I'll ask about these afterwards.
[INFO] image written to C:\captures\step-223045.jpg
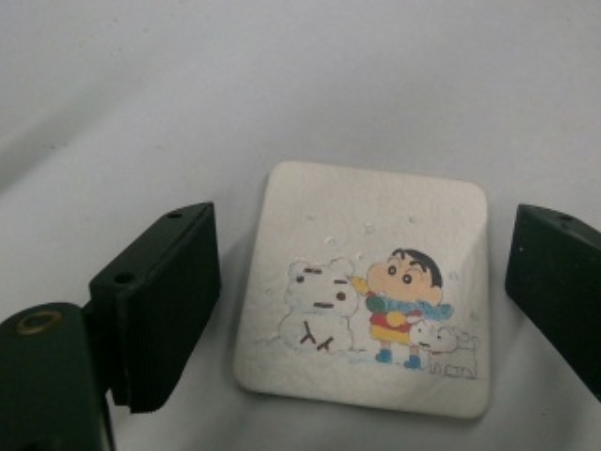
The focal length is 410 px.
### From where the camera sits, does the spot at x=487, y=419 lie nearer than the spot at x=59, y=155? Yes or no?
yes

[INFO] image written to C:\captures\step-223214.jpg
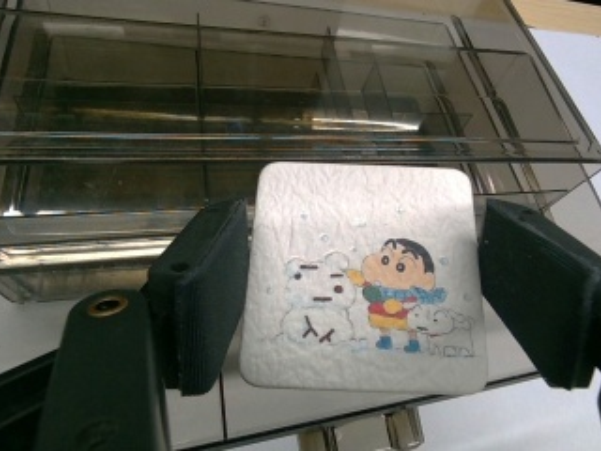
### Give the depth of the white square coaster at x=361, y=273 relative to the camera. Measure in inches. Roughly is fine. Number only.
4

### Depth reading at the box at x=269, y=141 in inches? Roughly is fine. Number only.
5

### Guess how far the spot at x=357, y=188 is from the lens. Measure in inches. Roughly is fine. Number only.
4

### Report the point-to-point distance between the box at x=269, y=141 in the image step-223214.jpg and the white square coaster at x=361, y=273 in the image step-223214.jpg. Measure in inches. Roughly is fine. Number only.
2

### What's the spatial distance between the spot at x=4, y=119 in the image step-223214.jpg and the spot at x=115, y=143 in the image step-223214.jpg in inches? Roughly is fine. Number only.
3

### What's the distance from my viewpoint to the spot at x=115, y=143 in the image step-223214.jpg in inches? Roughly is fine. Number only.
5

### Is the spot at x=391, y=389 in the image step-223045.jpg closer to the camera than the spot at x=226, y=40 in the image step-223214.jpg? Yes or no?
yes

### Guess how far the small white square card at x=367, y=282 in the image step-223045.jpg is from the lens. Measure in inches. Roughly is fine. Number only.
4

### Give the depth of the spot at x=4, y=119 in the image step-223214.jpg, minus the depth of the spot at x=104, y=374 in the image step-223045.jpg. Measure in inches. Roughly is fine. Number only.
4

